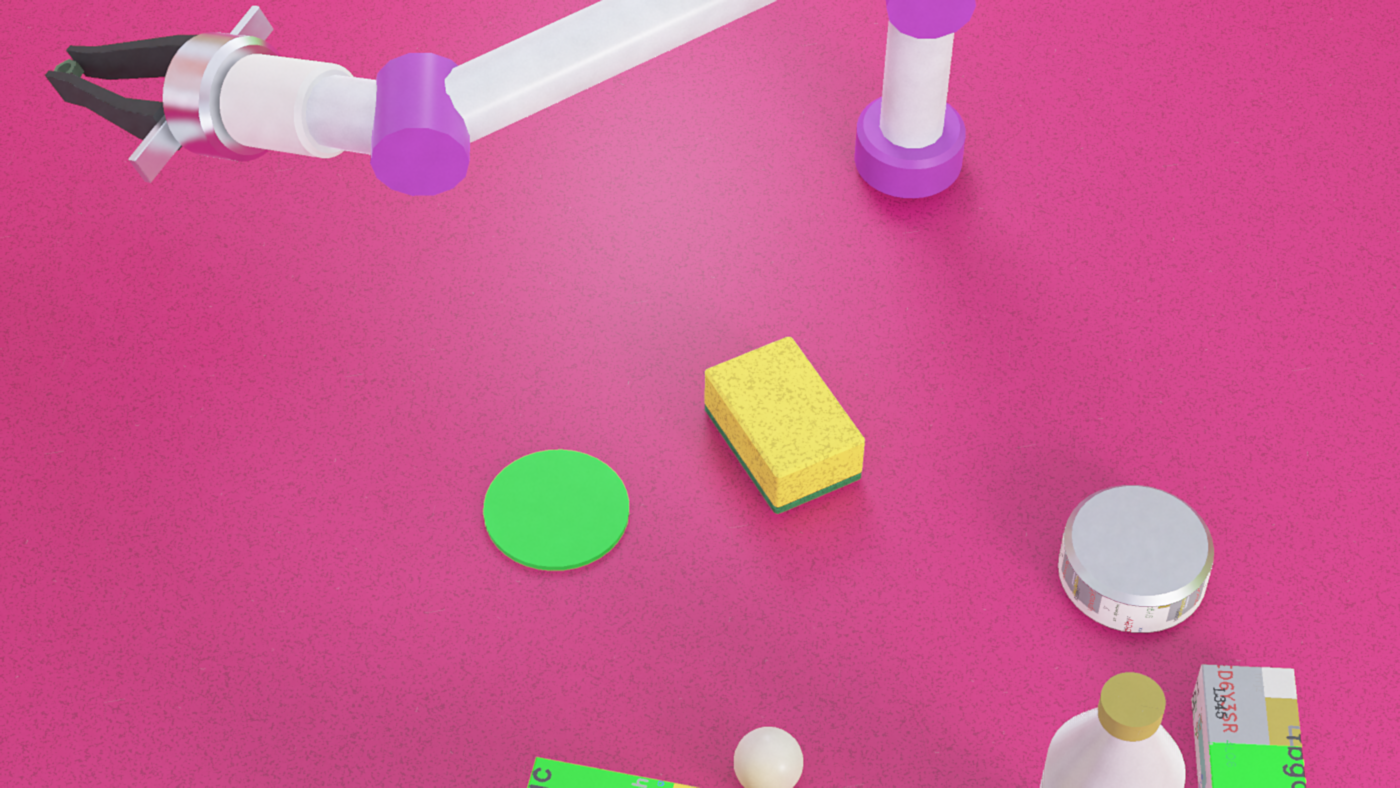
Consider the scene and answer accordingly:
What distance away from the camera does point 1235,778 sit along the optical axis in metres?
1.36

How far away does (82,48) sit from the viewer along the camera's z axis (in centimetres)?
159.5

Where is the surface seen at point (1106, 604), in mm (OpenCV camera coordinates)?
(228, 118, 1448)

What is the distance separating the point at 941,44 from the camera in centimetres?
159.2

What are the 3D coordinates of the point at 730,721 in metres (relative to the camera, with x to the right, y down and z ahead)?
(0.017, 0.181, 1.426)

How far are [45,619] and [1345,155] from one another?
2.891 feet

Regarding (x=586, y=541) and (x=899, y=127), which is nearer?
(x=586, y=541)

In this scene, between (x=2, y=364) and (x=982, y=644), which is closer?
(x=982, y=644)

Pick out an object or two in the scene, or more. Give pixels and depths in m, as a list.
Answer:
- coaster (556, 510): 1.512 m
- sponge (783, 425): 1.509 m

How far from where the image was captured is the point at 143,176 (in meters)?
1.51

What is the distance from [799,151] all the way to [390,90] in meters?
0.38

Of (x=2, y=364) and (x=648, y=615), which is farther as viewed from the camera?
(x=2, y=364)

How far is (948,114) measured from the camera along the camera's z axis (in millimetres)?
1677

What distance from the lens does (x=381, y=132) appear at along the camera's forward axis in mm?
1397

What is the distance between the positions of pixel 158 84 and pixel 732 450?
1.624ft

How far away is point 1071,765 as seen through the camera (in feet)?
4.04

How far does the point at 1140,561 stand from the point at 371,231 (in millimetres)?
540

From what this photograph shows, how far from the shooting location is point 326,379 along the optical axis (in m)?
1.58
